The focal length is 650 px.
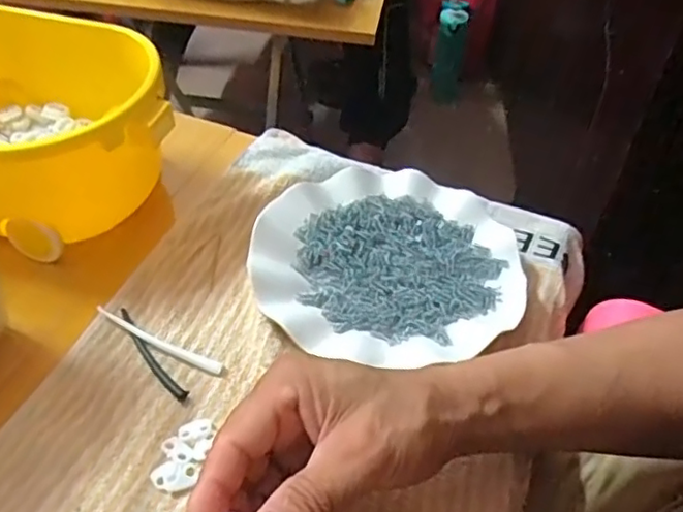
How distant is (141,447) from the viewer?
362 millimetres

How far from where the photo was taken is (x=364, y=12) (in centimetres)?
78.3

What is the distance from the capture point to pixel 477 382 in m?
0.32

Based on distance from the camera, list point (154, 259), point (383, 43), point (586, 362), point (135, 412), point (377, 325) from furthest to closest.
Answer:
point (383, 43) > point (154, 259) > point (377, 325) > point (135, 412) > point (586, 362)

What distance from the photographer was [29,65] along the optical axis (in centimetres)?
52.7

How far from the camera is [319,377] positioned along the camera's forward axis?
11.36 inches

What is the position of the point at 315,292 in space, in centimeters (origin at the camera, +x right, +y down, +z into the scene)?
(-1.7, 2.5, 43.7)

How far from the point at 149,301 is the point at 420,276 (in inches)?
7.27

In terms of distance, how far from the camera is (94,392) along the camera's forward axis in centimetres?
38.3

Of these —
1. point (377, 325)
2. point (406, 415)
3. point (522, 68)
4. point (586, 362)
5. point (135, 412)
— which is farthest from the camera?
point (522, 68)

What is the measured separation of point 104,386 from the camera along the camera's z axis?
1.263 ft

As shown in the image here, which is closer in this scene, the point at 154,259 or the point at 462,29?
the point at 154,259

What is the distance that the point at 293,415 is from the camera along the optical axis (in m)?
0.29

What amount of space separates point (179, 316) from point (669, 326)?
295 mm

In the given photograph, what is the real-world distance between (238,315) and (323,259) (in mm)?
72

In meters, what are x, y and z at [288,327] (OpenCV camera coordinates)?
(-0.033, 0.044, 0.401)

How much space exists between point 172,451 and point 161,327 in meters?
0.09

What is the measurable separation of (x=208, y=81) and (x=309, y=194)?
123.6 centimetres

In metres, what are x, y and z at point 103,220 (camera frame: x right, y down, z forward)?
(-0.167, -0.025, 0.453)

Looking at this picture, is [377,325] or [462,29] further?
[462,29]

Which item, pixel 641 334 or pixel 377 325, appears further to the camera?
pixel 377 325

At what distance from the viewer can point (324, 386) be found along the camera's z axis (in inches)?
11.33

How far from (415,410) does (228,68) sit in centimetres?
145.3
